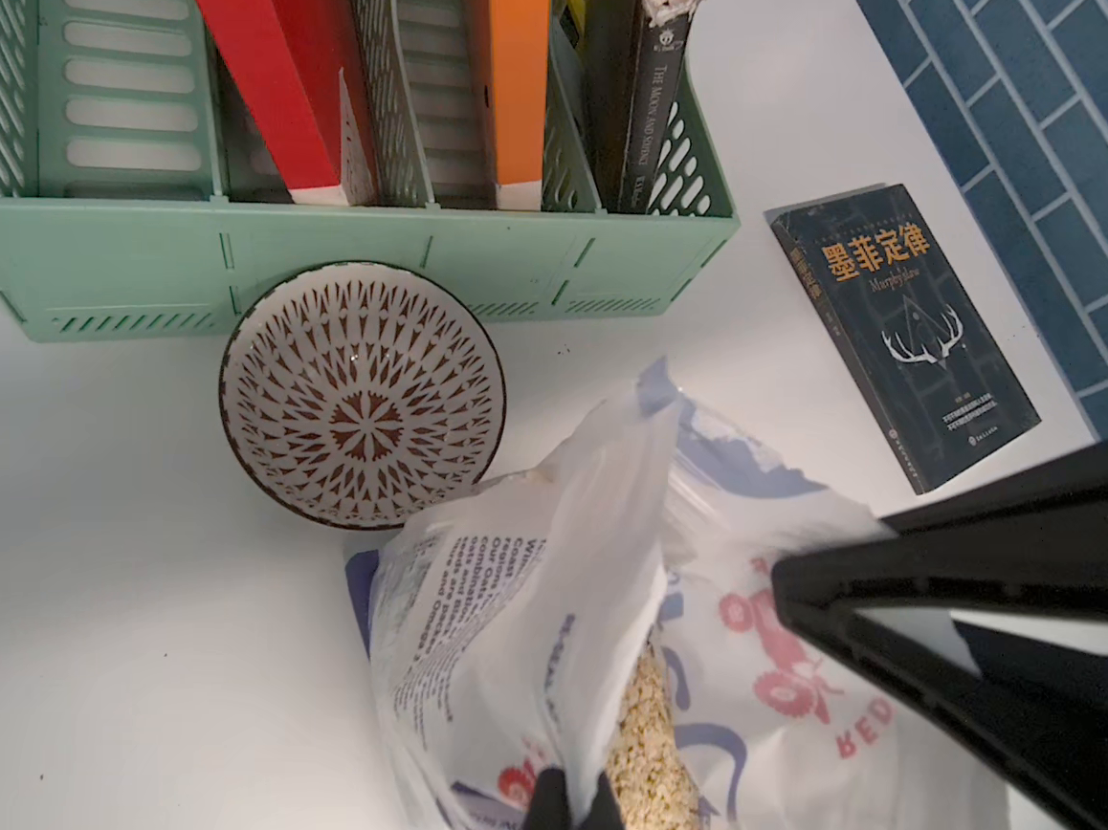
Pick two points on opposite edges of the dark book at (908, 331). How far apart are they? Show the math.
Real span: about 20.7 cm
Opposite edges: (834, 197), (980, 459)
Apparent span = sqrt((980 - 834)^2 + (459 - 197)^2) = 300 px
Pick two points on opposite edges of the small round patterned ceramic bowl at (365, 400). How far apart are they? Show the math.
Real span: about 11.4 cm
Opposite edges: (239, 460), (481, 325)
Apparent span = sqrt((481 - 239)^2 + (460 - 325)^2) = 277 px
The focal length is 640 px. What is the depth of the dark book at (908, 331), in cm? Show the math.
Distance = focal length * real span / apparent span = 640 * 20.7 / 300 = 44.2 cm
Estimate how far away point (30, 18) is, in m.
0.311
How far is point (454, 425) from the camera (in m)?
0.307
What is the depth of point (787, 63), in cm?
55.7
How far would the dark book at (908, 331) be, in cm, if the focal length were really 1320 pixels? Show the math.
Distance = focal length * real span / apparent span = 1320 * 20.7 / 300 = 91.1 cm
